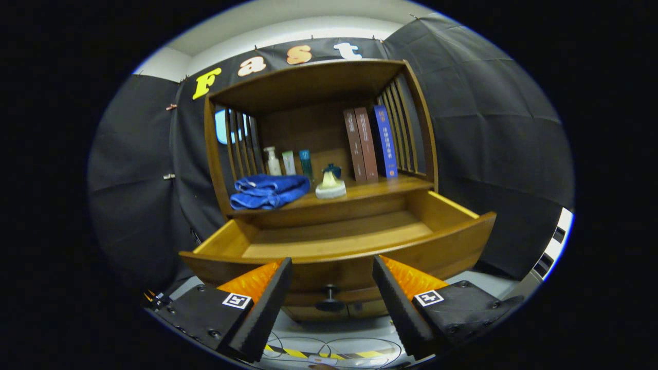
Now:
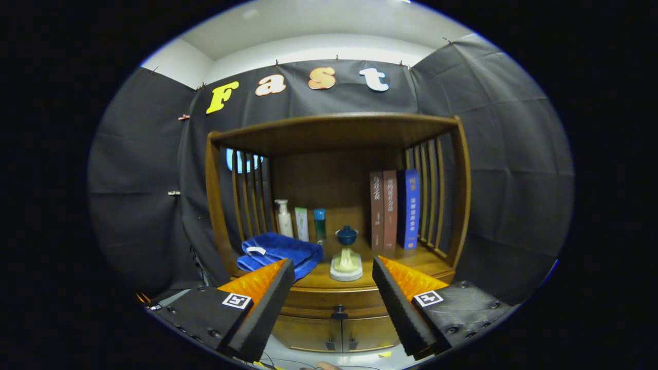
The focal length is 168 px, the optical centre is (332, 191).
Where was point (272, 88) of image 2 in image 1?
[253, 68]
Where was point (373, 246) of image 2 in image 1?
[357, 176]
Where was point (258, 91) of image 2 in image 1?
[240, 73]
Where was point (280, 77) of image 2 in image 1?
[260, 58]
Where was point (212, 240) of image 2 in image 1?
[209, 215]
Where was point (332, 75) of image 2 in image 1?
[308, 51]
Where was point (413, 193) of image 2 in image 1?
[383, 124]
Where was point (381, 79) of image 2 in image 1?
[355, 51]
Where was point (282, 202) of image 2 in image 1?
[270, 149]
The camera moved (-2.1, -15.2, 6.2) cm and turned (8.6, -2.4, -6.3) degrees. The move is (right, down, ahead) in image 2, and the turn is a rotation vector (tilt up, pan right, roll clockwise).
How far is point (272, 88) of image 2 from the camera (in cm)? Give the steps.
Match in image 1: (253, 68)
Lens distortion: too large to triangulate
Estimated depth ≈ 100.2 cm
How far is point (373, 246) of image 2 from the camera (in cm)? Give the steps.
Match in image 1: (357, 176)
Lens distortion: too large to triangulate
Estimated depth ≈ 47.2 cm
